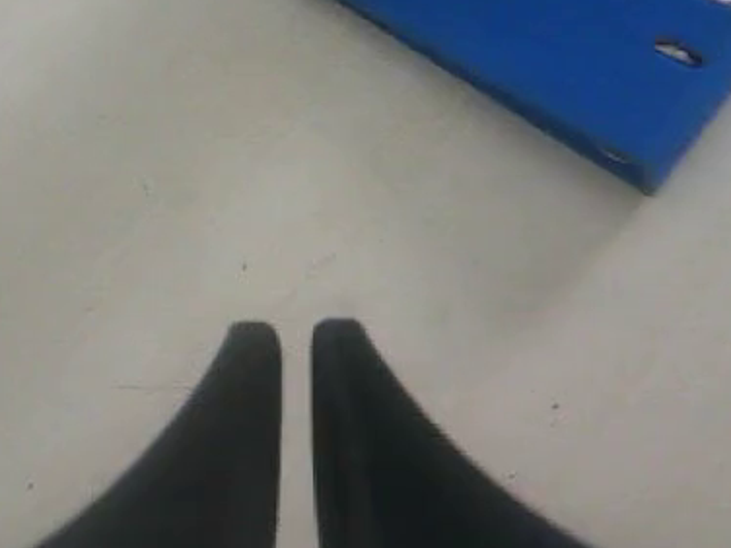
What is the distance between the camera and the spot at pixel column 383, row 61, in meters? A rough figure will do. 0.31
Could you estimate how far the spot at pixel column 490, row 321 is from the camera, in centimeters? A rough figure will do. 27
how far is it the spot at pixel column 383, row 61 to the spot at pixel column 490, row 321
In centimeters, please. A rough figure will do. 9
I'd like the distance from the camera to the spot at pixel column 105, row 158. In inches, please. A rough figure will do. 13
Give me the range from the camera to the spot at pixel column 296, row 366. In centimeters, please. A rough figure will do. 11
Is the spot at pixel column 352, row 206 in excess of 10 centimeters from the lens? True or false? True.
